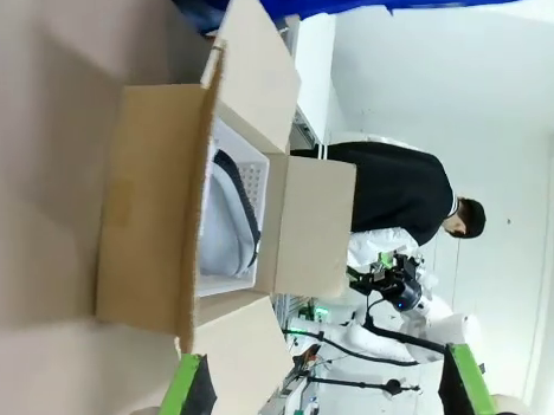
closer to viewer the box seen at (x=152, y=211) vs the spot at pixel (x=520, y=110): The box seen at (x=152, y=211)
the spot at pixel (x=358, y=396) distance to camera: 3.54m
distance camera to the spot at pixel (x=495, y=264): 3.47m
